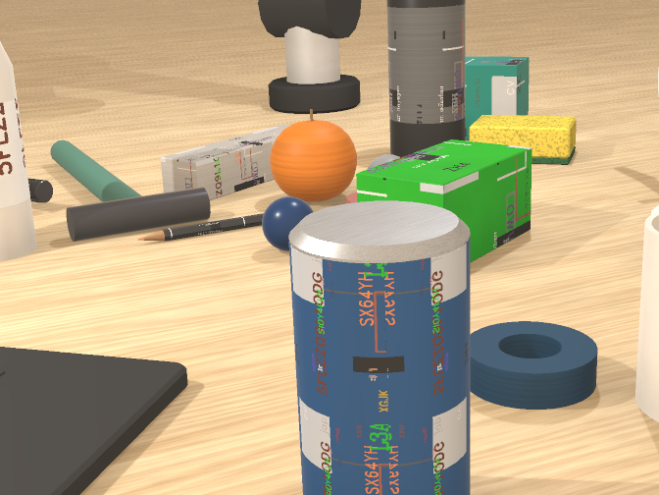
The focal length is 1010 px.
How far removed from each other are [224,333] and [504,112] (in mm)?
569

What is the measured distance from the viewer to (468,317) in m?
0.366

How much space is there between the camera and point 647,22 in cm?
223.4

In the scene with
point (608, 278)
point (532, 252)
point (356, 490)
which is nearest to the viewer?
point (356, 490)

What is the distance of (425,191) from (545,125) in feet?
1.155

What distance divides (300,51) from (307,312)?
972 mm

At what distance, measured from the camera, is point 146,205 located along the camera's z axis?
0.798m

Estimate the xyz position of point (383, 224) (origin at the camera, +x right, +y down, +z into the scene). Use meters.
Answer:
(0.020, -0.008, 0.363)

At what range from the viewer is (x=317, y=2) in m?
1.244

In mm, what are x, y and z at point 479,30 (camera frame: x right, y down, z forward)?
(326, -471, 2194)

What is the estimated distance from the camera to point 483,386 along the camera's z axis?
49.5cm

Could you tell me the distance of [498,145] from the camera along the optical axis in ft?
2.482

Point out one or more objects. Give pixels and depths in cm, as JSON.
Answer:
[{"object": "box", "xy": [222, 164], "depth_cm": 89.5}, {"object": "hammer", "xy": [125, 202], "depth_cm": 79.5}, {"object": "ball", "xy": [283, 220], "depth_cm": 71.8}, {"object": "pencil", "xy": [205, 228], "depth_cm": 78.5}]

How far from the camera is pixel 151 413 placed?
485mm

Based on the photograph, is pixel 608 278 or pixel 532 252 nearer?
pixel 608 278

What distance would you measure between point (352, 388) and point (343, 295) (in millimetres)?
35

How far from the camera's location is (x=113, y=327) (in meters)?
0.611
